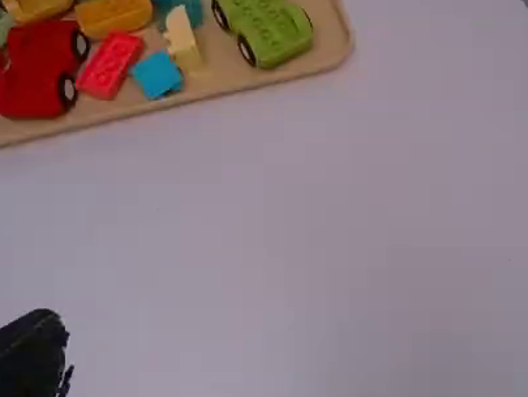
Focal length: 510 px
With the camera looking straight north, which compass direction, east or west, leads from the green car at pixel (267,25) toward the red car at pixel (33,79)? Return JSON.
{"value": "west"}
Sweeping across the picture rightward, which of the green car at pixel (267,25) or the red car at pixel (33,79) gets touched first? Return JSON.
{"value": "the red car"}
